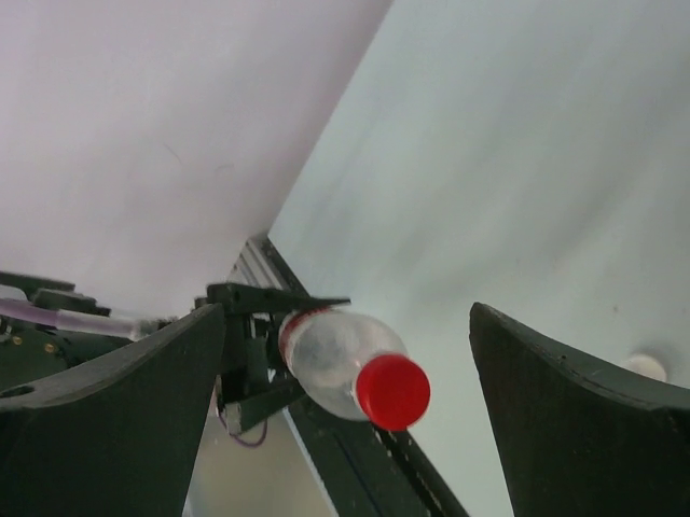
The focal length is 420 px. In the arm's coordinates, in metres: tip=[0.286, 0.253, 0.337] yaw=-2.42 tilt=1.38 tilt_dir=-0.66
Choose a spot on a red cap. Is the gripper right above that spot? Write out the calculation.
Red cap: pixel (391, 387)
Spot straight below the gripper: (620, 386)
Offset right in the image: about -0.020 m
Offset up in the image: about -0.021 m
Image right, in the arm's axes = (cos(yaw), sin(yaw)) = (cos(-2.42), sin(-2.42)) = (-0.751, -0.661)
Image up, in the arm's axes = (-sin(yaw), cos(yaw)) = (0.661, -0.751)
Move = offset right * image right + offset up * image up = -0.020 * (-0.751, -0.661) + (-0.021) * (0.661, -0.751) = (0.001, 0.029) m
Goal = tip + move = (0.286, 0.253) + (0.001, 0.029) = (0.287, 0.282) m
Distance to move = sqrt(0.001^2 + 0.029^2) = 0.029 m
Lined up (within 0.02 m)? 0.029 >= 0.02, so no
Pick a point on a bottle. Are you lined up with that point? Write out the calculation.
Bottle: pixel (348, 360)
Spot straight below the gripper: (620, 386)
Offset right in the image: about -0.069 m
Offset up in the image: about 0.000 m
Image right, in the arm's axes = (cos(yaw), sin(yaw)) = (cos(-2.42), sin(-2.42)) = (-0.751, -0.661)
Image up, in the arm's axes = (-sin(yaw), cos(yaw)) = (0.661, -0.751)
Move = offset right * image right + offset up * image up = -0.069 * (-0.751, -0.661) + 0.000 * (0.661, -0.751) = (0.052, 0.046) m
Goal = tip + move = (0.286, 0.253) + (0.052, 0.046) = (0.338, 0.299) m
Distance to move = sqrt(0.052^2 + 0.046^2) = 0.069 m
Lined up (within 0.02 m)? 0.069 >= 0.02, so no
